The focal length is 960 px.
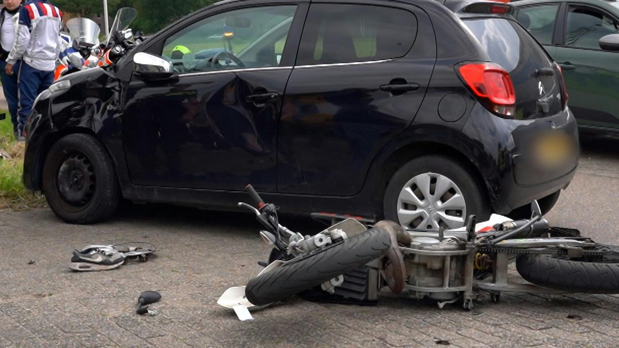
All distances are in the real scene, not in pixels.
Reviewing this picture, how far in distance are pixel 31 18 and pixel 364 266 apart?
8264 millimetres

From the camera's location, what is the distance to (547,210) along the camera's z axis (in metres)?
6.64

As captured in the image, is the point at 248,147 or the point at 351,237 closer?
the point at 351,237

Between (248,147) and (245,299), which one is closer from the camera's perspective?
(245,299)

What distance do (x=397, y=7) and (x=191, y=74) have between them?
59.4 inches

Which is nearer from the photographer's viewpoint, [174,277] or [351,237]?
[351,237]

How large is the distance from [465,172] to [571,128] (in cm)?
105

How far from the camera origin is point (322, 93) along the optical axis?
5.99 meters

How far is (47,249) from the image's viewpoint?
6.27 m

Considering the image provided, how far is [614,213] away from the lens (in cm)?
721

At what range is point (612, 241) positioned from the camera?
6.32 m

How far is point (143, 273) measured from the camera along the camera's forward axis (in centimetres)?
558

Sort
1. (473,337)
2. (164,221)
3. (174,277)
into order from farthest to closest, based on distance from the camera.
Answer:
(164,221) → (174,277) → (473,337)

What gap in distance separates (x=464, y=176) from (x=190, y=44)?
226 centimetres

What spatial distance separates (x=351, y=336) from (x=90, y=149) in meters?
3.13

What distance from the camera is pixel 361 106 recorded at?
230 inches

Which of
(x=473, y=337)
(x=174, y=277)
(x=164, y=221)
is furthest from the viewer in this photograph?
(x=164, y=221)

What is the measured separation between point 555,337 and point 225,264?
220 centimetres

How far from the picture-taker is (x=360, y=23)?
240 inches

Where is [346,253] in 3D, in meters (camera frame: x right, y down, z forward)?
(0.17, 0.36, 4.37)

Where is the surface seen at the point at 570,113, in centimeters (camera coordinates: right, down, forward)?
(174, -40, 628)

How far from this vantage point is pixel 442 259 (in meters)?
4.66

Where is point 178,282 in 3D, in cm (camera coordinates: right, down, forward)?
(-73, 60, 537)
